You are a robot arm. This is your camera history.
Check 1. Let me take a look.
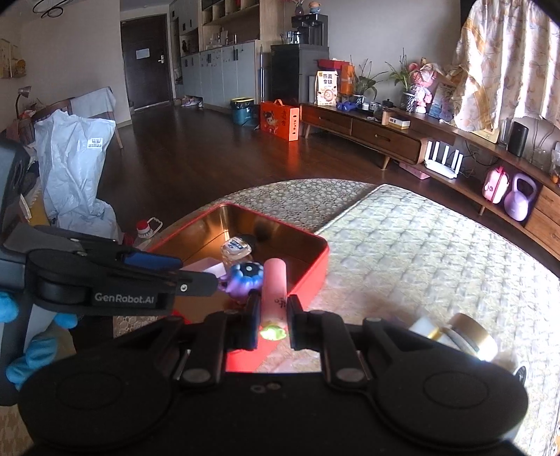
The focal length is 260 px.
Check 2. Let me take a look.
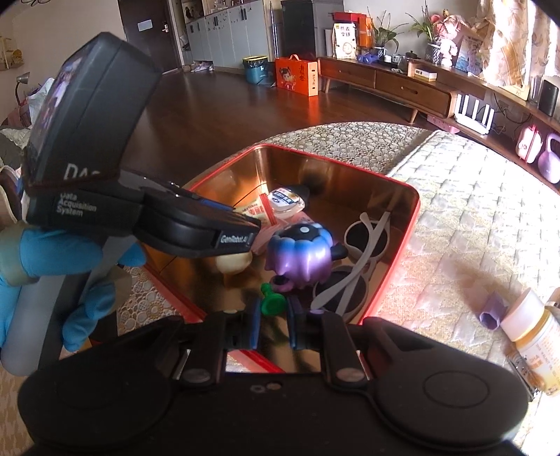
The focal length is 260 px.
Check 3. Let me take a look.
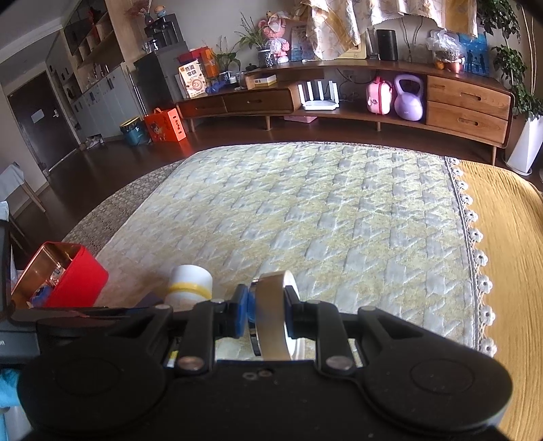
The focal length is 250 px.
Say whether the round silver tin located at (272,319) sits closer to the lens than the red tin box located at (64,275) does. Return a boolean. true
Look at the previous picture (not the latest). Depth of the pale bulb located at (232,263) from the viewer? 210 millimetres
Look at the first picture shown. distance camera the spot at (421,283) 337 millimetres
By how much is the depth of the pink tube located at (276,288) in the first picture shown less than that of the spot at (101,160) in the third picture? 2477 millimetres
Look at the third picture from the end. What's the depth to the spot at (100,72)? 2578 millimetres
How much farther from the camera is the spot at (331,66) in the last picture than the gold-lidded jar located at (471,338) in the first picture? 1046 millimetres
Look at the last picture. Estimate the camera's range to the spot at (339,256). 258 millimetres
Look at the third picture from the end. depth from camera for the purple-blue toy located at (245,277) 281 millimetres
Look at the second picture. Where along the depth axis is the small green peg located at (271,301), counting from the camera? 139 millimetres
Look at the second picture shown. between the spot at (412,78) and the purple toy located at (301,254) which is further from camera the spot at (412,78)
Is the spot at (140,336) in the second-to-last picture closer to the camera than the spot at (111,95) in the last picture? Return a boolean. true
